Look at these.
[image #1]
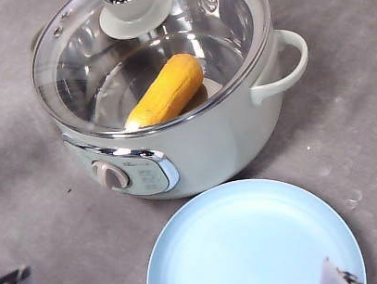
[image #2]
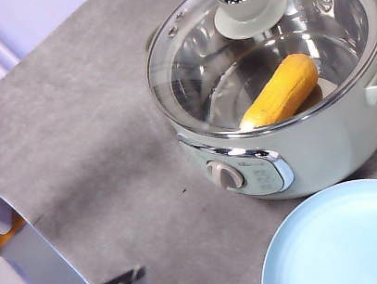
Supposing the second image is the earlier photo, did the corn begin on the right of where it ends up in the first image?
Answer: yes
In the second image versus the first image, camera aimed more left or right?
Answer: left
